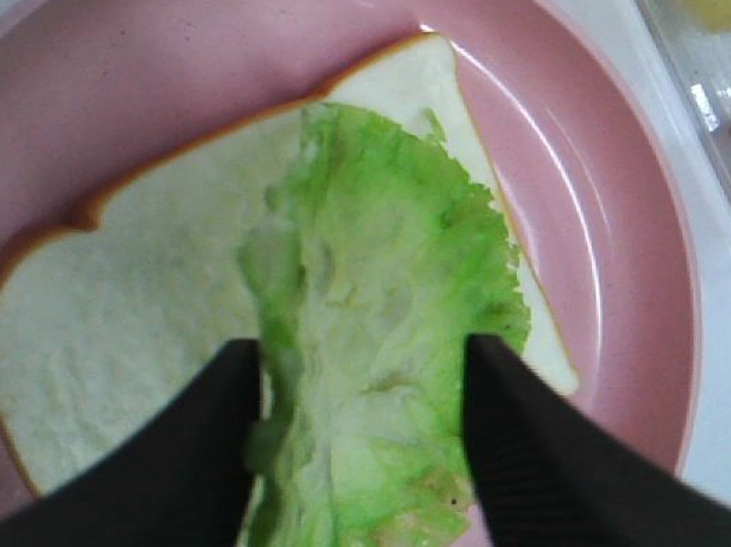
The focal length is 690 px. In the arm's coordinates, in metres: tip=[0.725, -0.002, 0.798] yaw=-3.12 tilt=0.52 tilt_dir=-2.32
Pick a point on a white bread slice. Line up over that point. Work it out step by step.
White bread slice: at (127, 305)
Spot straight below the gripper: (293, 342)
Gap right in the image ≈ -0.036 m
Gap up in the image ≈ 0.010 m
Image right, in the arm's axes = (cos(yaw), sin(yaw)) = (cos(-3.12), sin(-3.12)) = (-1.000, -0.022)
Image up, in the arm's axes = (-sin(yaw), cos(yaw)) = (0.022, -1.000)
Move = gap right × image right + gap up × image up = -0.036 × (-1.000, -0.022) + 0.010 × (0.022, -1.000) = (0.036, -0.009) m
Target = tip + move = (0.725, -0.002) + (0.036, -0.009) = (0.761, -0.011) m
Distance to move = √(0.036² + (-0.009)²) = 0.037 m
Lined up already (within 0.02 m)? 0.037 ≥ 0.02, so no
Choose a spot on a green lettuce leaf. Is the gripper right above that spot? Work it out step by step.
Green lettuce leaf: at (376, 320)
Spot straight below the gripper: (293, 342)
Gap right in the image ≈ 0.021 m
Gap up in the image ≈ 0.004 m
Image right, in the arm's axes = (cos(yaw), sin(yaw)) = (cos(-3.12), sin(-3.12)) = (-1.000, -0.022)
Image up, in the arm's axes = (-sin(yaw), cos(yaw)) = (0.022, -1.000)
Move = gap right × image right + gap up × image up = 0.021 × (-1.000, -0.022) + 0.004 × (0.022, -1.000) = (-0.021, -0.004) m
Target = tip + move = (0.725, -0.002) + (-0.021, -0.004) = (0.704, -0.006) m
Distance to move = √((-0.021)² + (-0.004)²) = 0.021 m
Lined up (within 0.02 m)? 0.021 ≥ 0.02, so no
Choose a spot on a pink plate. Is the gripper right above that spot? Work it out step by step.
Pink plate: at (197, 41)
Spot straight below the gripper: (293, 342)
Gap right in the image ≈ -0.018 m
Gap up in the image ≈ 0.071 m
Image right, in the arm's axes = (cos(yaw), sin(yaw)) = (cos(-3.12), sin(-3.12)) = (-1.000, -0.022)
Image up, in the arm's axes = (-sin(yaw), cos(yaw)) = (0.022, -1.000)
Move = gap right × image right + gap up × image up = -0.018 × (-1.000, -0.022) + 0.071 × (0.022, -1.000) = (0.020, -0.071) m
Target = tip + move = (0.725, -0.002) + (0.020, -0.071) = (0.745, -0.073) m
Distance to move = √(0.020² + (-0.071)²) = 0.074 m
Lined up (within 0.02 m)? 0.074 ≥ 0.02, so no
